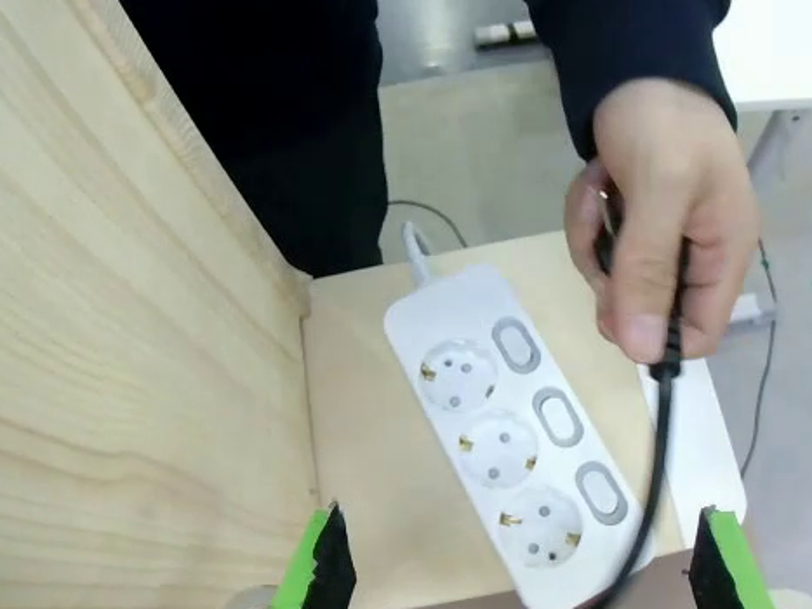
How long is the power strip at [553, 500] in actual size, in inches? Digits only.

6.9

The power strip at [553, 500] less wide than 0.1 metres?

yep

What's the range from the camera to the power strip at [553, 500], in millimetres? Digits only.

286

